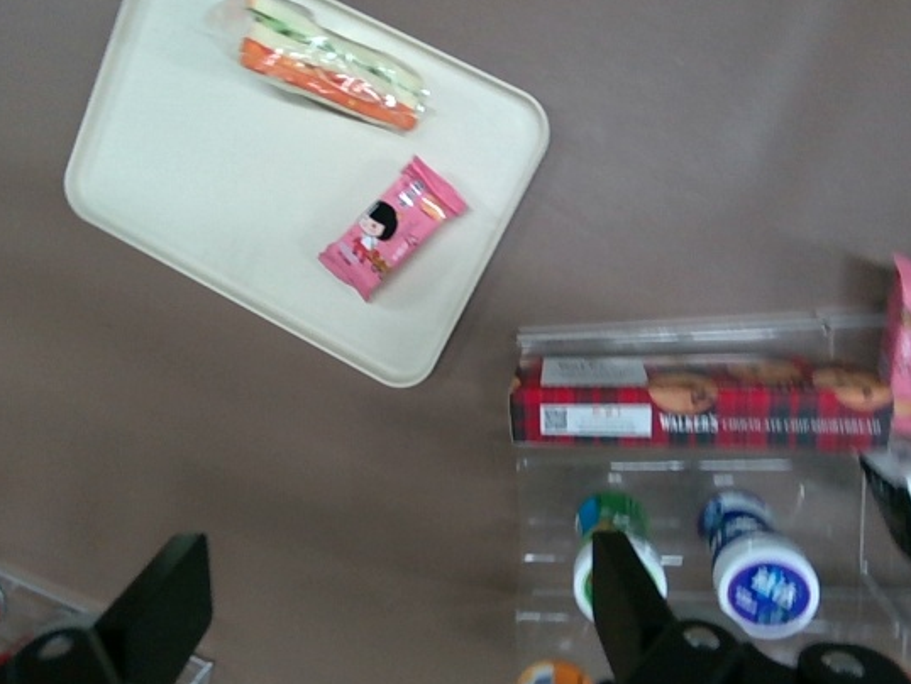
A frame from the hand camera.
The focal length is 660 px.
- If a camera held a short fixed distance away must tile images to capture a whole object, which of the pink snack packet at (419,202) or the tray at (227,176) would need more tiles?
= the tray
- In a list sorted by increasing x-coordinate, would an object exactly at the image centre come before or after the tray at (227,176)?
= after
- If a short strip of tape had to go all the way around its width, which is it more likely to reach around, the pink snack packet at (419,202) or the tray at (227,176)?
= the pink snack packet
